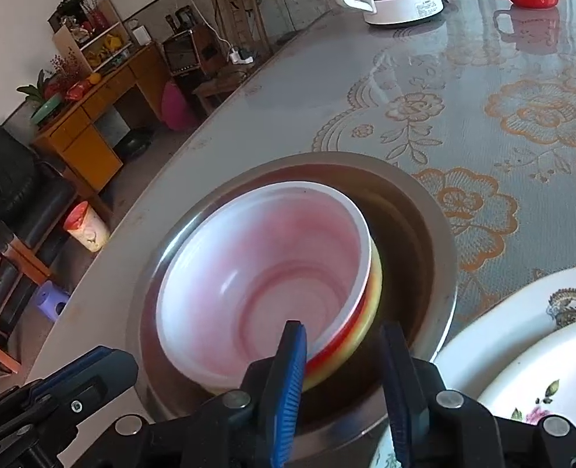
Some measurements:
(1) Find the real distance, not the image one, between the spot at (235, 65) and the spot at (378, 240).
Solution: approximately 2104 mm
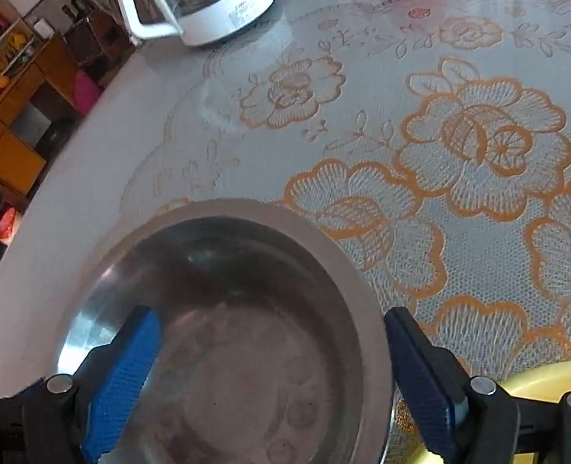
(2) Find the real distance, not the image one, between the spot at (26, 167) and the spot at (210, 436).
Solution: approximately 2633 mm
